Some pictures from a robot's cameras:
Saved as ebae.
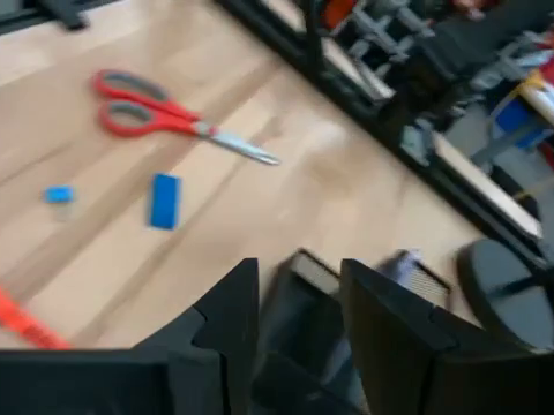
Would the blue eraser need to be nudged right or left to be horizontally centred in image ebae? Right.
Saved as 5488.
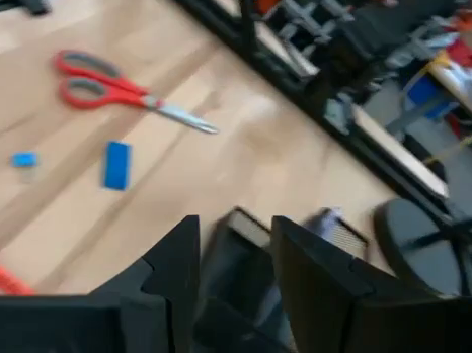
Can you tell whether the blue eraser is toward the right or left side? Left.
